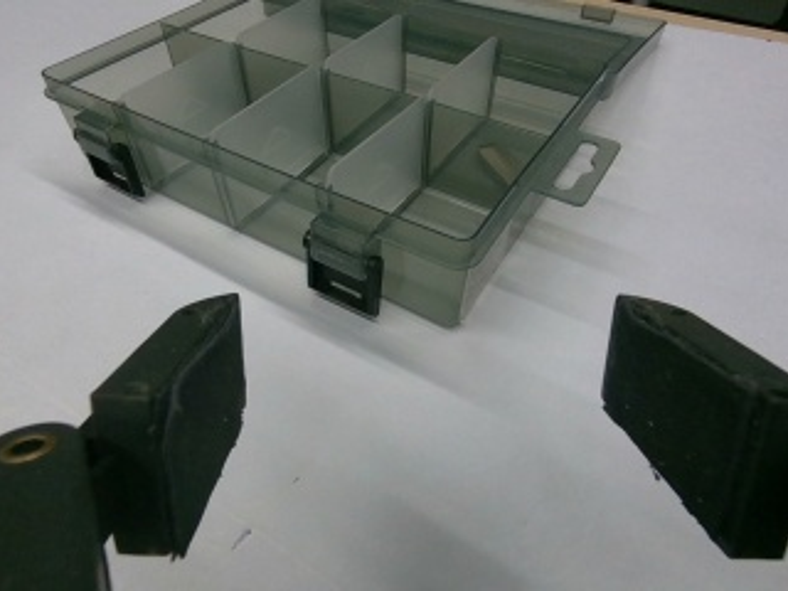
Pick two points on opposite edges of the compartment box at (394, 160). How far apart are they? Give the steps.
Real span ≈ 20.1 cm
Opposite edges: (82, 149), (606, 168)
Span in pixels = √((606 − 82)² + (168 − 149)²) = 524 px
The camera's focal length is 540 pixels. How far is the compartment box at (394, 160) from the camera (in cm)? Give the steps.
Depth = focal length × real span / span in pixels = 540 × 20.1 / 524 = 20.7 cm
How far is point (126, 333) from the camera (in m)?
0.179
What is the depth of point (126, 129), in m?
0.201
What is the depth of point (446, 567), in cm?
13.0
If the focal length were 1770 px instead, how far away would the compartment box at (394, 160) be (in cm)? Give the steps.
Depth = focal length × real span / span in pixels = 1770 × 20.1 / 524 = 67.9 cm
